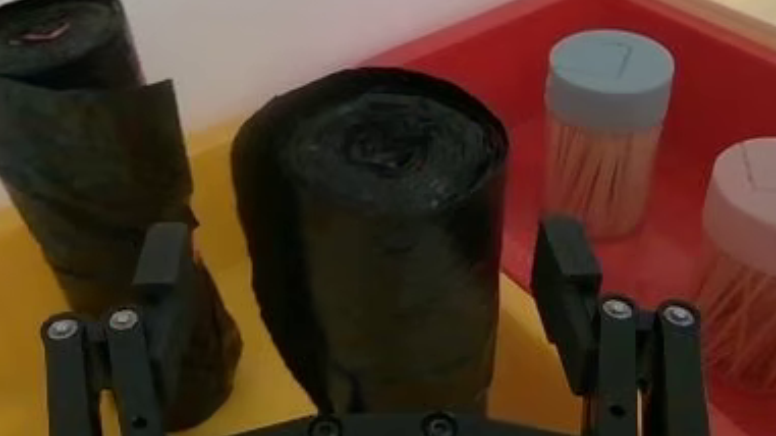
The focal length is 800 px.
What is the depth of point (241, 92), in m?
0.34
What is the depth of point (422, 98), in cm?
17.3
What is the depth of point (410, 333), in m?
0.16
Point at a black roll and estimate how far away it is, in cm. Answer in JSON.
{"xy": [367, 170], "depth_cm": 15.5}
